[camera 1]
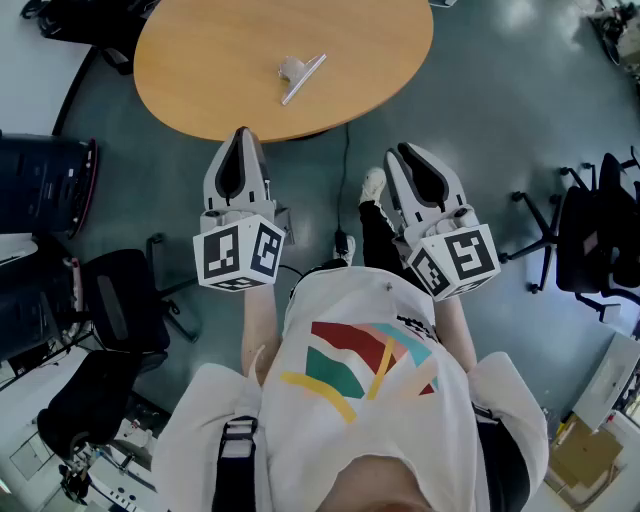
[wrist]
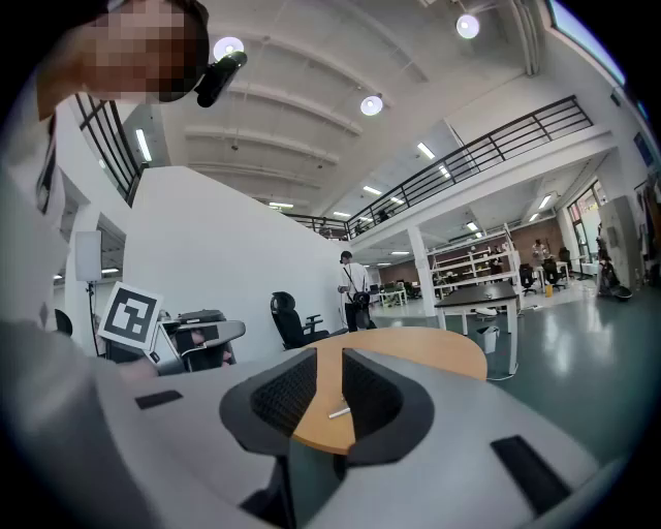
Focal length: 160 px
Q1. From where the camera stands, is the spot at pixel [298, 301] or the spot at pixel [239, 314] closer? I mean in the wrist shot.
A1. The spot at pixel [239, 314].

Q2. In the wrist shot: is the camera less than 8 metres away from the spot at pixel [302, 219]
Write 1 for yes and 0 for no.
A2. 1

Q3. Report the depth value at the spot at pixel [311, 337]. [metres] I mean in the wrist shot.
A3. 2.31 metres.

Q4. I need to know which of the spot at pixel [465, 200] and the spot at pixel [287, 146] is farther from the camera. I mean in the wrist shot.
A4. The spot at pixel [287, 146].

